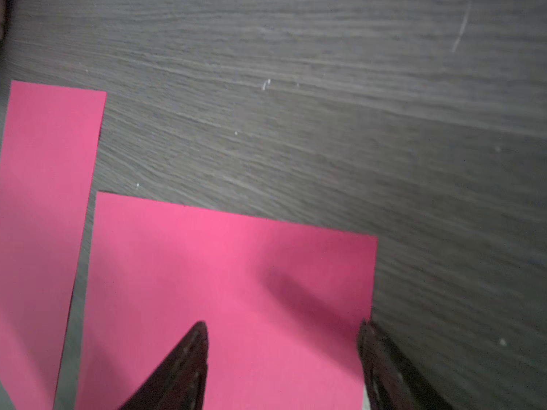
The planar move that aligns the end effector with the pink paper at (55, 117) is 21.7cm to the left and 4.8cm up.
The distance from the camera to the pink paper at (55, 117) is 22.2cm.
